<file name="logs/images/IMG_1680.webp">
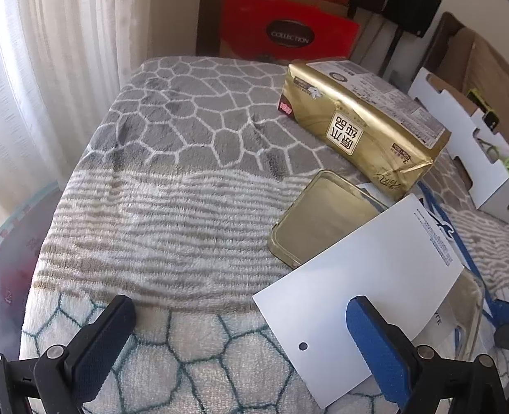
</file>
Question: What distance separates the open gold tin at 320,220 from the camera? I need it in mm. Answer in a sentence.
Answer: The distance from the camera to the open gold tin at 320,220 comes out to 156 mm.

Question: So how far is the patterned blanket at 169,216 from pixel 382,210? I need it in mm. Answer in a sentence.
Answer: The patterned blanket at 169,216 and pixel 382,210 sit about 146 mm from each other.

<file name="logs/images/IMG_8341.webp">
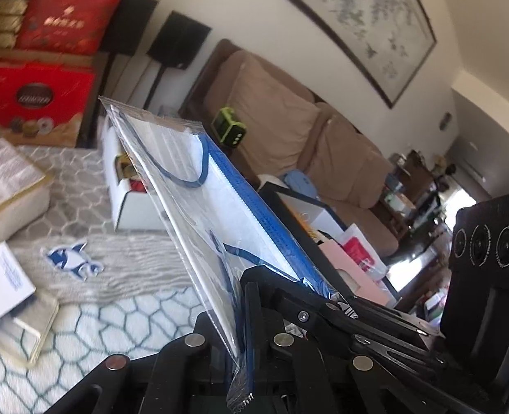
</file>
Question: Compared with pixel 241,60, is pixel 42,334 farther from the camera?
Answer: No.

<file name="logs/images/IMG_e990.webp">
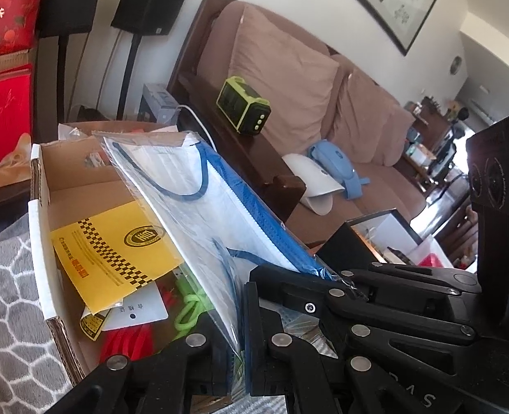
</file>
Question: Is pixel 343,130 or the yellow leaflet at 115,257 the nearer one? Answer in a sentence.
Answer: Of pixel 343,130 and the yellow leaflet at 115,257, the camera is closer to the yellow leaflet at 115,257.

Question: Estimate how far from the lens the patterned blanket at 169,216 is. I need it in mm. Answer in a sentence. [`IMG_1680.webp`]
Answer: The depth at the patterned blanket at 169,216 is 139 mm.

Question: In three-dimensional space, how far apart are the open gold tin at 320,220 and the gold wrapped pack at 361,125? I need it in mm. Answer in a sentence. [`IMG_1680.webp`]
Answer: The straight-line distance between the open gold tin at 320,220 and the gold wrapped pack at 361,125 is 76 mm.

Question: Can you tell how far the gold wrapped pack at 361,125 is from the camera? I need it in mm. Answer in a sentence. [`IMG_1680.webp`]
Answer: Measured from the camera, the gold wrapped pack at 361,125 is 164 mm away.

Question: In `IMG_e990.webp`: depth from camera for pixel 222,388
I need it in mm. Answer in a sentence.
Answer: From where the picture was taken, pixel 222,388 is about 63 mm away.

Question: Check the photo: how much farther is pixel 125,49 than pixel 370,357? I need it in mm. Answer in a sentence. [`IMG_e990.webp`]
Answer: Along the depth axis, pixel 125,49 lies beyond pixel 370,357 by 600 mm.

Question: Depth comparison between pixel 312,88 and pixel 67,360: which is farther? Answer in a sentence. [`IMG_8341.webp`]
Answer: Of the two, pixel 312,88 and pixel 67,360, the farther is pixel 312,88.

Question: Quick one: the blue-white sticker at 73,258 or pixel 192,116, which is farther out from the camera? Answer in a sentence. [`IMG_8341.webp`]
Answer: Seen from the camera, of pixel 192,116 and the blue-white sticker at 73,258 the further one is pixel 192,116.

